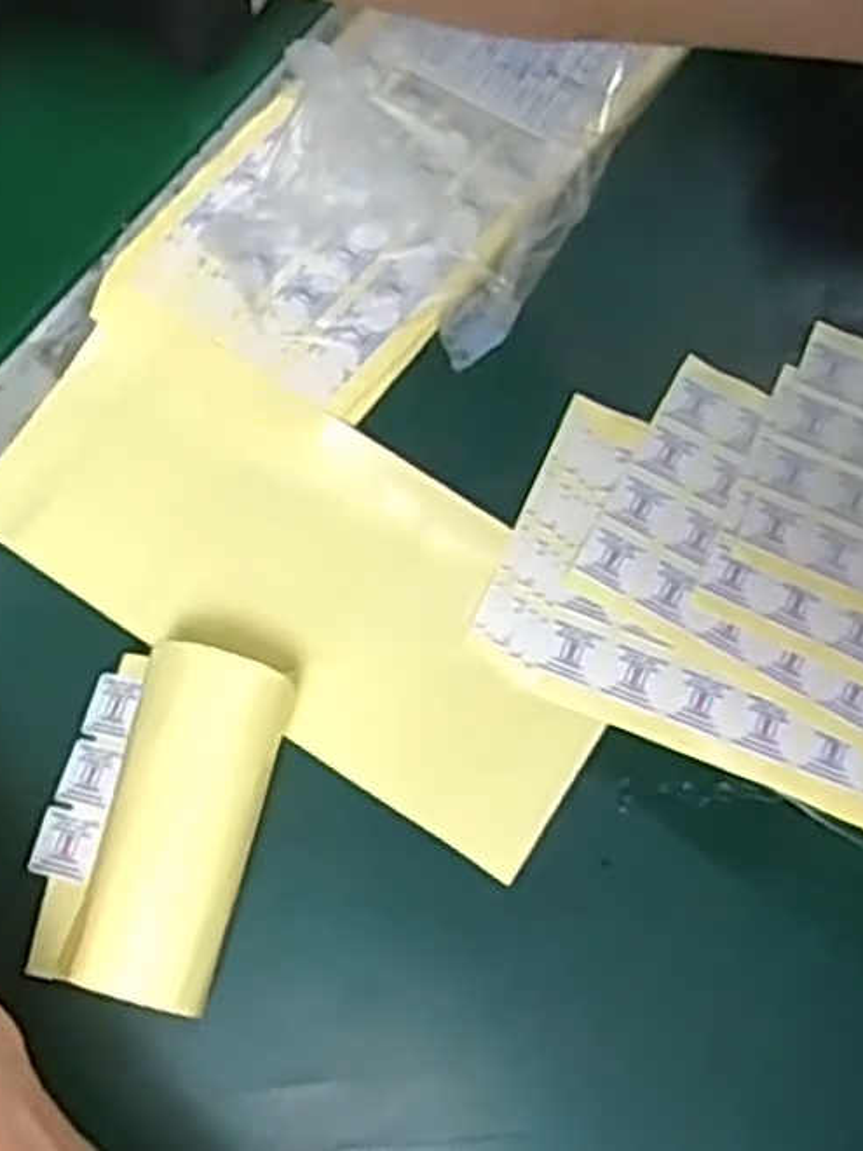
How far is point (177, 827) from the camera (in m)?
0.341
